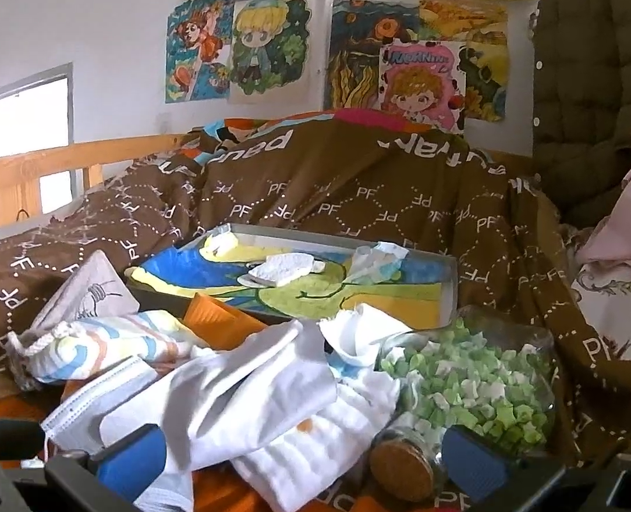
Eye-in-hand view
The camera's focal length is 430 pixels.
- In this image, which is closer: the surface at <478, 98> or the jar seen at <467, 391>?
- The jar seen at <467, 391>.
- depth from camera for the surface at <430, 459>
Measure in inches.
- 8.7 in.
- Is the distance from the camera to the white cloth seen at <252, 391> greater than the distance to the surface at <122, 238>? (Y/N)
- N.
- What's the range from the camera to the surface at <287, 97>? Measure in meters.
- 1.271 m.
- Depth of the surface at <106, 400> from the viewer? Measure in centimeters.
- 22.3 cm.
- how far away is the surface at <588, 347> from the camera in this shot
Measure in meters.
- 0.309 m.
